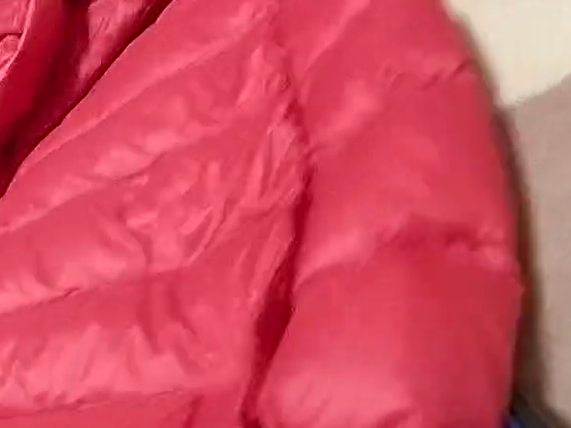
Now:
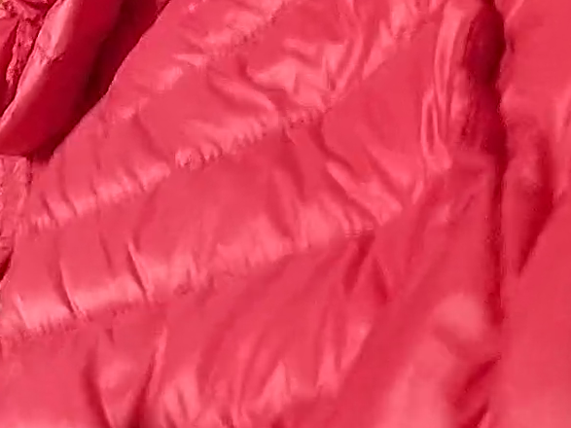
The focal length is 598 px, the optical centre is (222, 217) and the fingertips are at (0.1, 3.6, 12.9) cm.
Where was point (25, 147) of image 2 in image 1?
out of view
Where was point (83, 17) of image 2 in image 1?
[2, 107]
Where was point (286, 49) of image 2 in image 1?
[158, 201]
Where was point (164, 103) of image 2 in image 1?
[55, 222]
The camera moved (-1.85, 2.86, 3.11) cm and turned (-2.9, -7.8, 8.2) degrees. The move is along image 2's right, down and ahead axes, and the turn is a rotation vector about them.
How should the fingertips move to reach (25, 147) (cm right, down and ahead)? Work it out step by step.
In image 1: out of view, so can't triangulate
Estimated depth ≈ 29.5 cm
Right of the camera ≈ -10.1 cm
Down from the camera ≈ -3.6 cm
From the fingertips = (right, down, depth) - fingertips = (-10.1, -3.6, 29.5) - (0.1, 3.6, 12.9) = (-10.2, -7.2, 16.6) cm
If I closed now, would that point be between the fingertips? no
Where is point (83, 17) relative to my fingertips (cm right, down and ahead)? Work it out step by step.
In image 1: (2, 107)
Lens distortion: too large to triangulate
Estimated depth ≈ 26.1 cm
Right of the camera ≈ -6.5 cm
Down from the camera ≈ -9.3 cm
From the fingertips = (right, down, depth) - fingertips = (-6.5, -9.3, 26.1) - (0.1, 3.6, 12.9) = (-6.6, -12.9, 13.2) cm
If I closed now, would that point be between the fingertips? no
